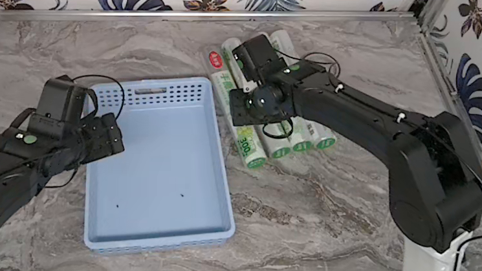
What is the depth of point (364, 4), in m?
1.28
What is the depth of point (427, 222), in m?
0.51
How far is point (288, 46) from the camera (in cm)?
112.6
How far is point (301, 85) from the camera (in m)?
0.68
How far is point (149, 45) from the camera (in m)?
1.18
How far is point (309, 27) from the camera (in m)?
1.22
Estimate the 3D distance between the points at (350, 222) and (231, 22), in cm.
55.2
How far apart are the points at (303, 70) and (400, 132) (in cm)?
19.2
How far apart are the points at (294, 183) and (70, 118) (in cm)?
49.5
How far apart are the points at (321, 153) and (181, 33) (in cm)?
43.9
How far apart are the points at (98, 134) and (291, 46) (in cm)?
56.2
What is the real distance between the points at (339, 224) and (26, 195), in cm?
60.4
